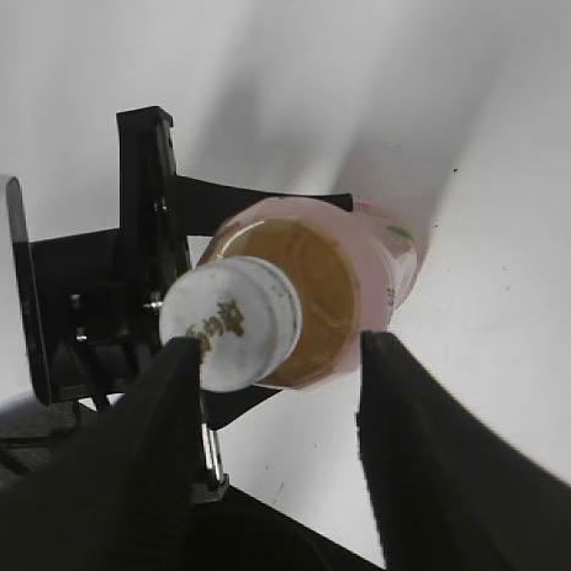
Suppose a pointer is wrongly resting on the white cap located at (x=238, y=302) instead of the bottle located at (x=331, y=274). To fix it, should it slide right or left in the picture? Answer: right
Suppose wrapping paper unrolled sideways across the frame reached the white cap located at (x=238, y=302) first and the bottle located at (x=331, y=274) second. Which edge, right or left, did it start at? Answer: left
